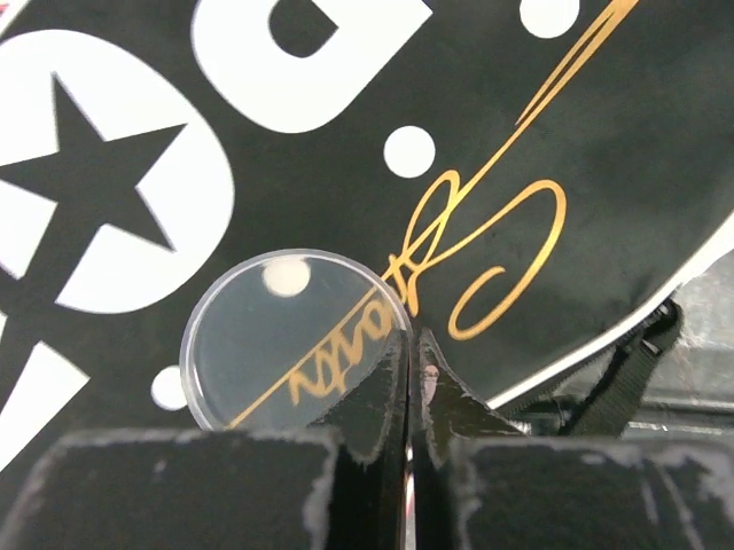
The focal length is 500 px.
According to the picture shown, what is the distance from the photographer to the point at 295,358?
0.181m

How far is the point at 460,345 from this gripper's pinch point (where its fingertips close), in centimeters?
4.0

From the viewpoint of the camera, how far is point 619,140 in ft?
0.556

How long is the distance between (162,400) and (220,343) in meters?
0.038

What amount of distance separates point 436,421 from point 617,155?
0.453ft

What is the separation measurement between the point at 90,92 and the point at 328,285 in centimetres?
10.9

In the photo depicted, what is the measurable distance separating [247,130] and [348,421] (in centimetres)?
13.5

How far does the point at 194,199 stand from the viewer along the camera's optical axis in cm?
18.9

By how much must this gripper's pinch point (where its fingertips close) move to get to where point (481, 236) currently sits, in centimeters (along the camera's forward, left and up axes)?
(3.2, -2.9, 3.3)

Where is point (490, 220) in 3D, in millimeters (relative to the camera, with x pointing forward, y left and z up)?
(180, -46, 20)

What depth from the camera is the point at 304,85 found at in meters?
0.181

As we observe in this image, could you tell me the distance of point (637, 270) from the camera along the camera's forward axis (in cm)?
17.2

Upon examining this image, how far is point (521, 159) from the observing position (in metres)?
0.176

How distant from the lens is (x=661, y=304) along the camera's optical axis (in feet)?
0.583

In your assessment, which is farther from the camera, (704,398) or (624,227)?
(704,398)

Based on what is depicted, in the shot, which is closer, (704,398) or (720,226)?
(720,226)

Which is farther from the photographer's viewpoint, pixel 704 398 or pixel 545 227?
pixel 704 398

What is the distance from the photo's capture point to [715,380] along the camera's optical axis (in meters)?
0.236

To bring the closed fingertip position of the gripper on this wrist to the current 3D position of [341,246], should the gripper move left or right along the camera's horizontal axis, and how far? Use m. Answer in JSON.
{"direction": "left", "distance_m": 0.023}

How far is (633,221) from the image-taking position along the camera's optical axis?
171 mm

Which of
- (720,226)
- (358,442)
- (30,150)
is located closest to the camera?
(358,442)

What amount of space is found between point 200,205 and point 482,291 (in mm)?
109

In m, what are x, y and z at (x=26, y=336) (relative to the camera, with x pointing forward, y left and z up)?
(0.195, 0.125, -0.023)

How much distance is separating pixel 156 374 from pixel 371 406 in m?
0.135

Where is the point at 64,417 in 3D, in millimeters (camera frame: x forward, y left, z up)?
(198, 113, -54)

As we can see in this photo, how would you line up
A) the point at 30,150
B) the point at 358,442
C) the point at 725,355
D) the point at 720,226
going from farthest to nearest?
the point at 725,355, the point at 30,150, the point at 720,226, the point at 358,442

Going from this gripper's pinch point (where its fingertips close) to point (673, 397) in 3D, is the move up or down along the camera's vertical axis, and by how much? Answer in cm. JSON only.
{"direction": "down", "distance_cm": 4.3}
